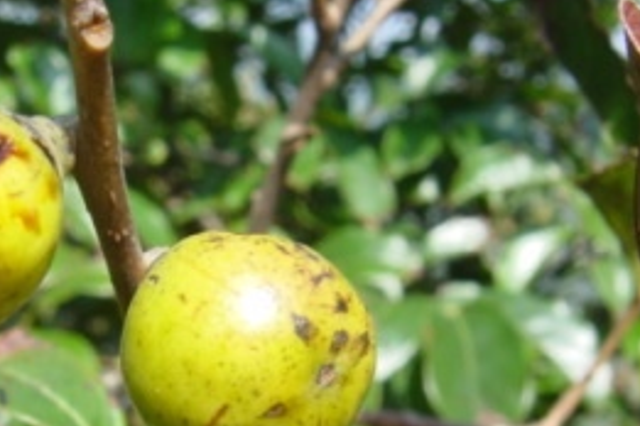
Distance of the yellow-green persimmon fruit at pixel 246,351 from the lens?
Depth: 0.165 m.
